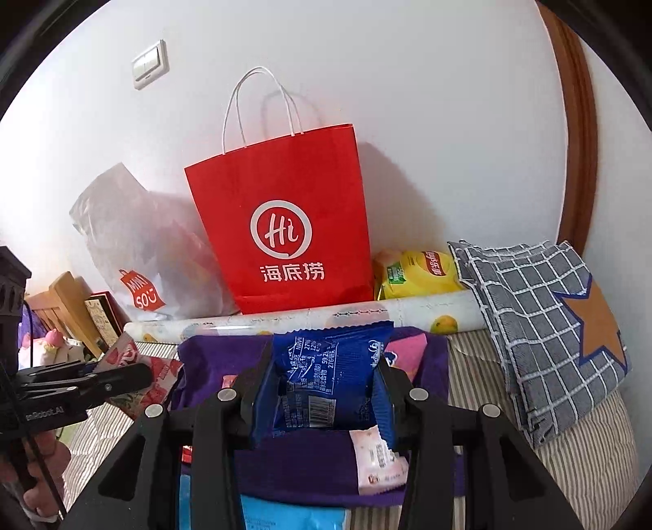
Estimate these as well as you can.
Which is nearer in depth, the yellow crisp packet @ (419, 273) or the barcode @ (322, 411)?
The barcode

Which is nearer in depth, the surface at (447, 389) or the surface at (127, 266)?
The surface at (447, 389)

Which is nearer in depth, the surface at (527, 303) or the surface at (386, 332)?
The surface at (386, 332)

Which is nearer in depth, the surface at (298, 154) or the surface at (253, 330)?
The surface at (298, 154)

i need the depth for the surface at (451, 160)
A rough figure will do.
33 cm

